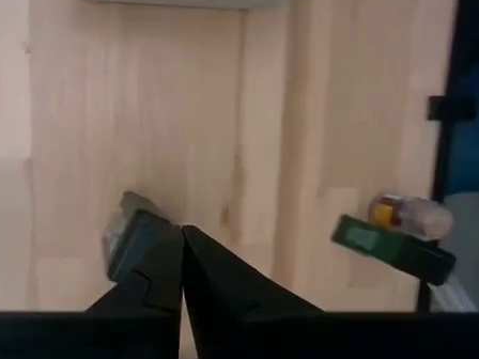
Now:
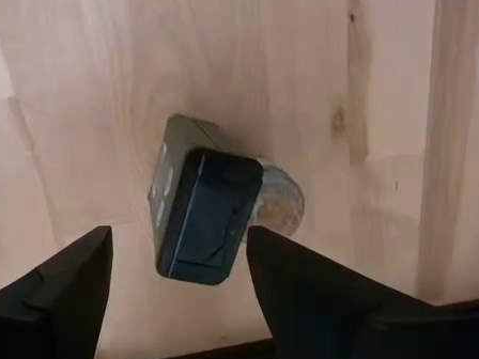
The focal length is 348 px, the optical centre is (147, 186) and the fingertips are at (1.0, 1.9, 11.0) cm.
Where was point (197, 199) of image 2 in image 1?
[136, 239]
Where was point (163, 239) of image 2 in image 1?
[113, 258]
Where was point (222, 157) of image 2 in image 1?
[156, 218]
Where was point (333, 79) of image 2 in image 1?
[222, 191]
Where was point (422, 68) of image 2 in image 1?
[272, 195]
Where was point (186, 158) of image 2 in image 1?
[135, 213]
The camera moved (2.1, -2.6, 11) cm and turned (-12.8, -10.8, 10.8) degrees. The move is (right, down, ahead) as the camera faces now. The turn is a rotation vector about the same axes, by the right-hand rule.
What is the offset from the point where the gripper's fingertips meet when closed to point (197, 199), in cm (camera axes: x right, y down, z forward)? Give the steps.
Match in image 1: (136, 239)
Lens distortion: small
With the camera's turn undone = (136, 239) rotated by (12.8, 10.8, -10.8) degrees = (205, 156)
Shift in y = 156 - 199 = -43 px
Pixels from centre = 156 - 186 = -30 px
Depth = (focal length · move down - pixels from centre · move ahead) / shift = (348 · (-2.6) - (-30) · 11) / (-43) = (-904.8 - (-330)) / (-43) = -574.8 / (-43) = 13.4 cm
Right of the camera = (x - centre x) · depth / focal length = (197 - 147) · 13.4 / 348 = 1.9 cm
Down from the camera = (y - centre y) · depth / focal length = (199 - 186) · 13.4 / 348 = 0.5 cm
From the fingertips = (right, down, depth) - fingertips = (1.9, 0.5, 13.4) - (1.0, 1.9, 11.0) = (0.9, -1.4, 2.4) cm
Would closing now pinch that exact spot? no
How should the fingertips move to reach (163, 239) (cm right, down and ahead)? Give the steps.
Match in image 1: (113, 258)
Lens distortion: small
With the camera's turn undone = (113, 258) rotated by (12.8, 10.8, -10.8) degrees = (185, 178)
Shift in y = 178 - 239 = -61 px
Pixels from centre = 178 - 186 = -8 px
Depth = (focal length · move down - pixels from centre · move ahead) / shift = (348 · (-2.6) - (-8) · 11) / (-61) = (-904.8 - (-88)) / (-61) = -816.8 / (-61) = 13.4 cm
Right of the camera = (x - centre x) · depth / focal length = (163 - 147) · 13.4 / 348 = 0.6 cm
Down from the camera = (y - centre y) · depth / focal length = (239 - 186) · 13.4 / 348 = 2.0 cm
From the fingertips = (right, down, depth) - fingertips = (0.6, 2.0, 13.4) - (1.0, 1.9, 11.0) = (-0.4, 0.1, 2.4) cm
Would closing now pinch that exact spot? no
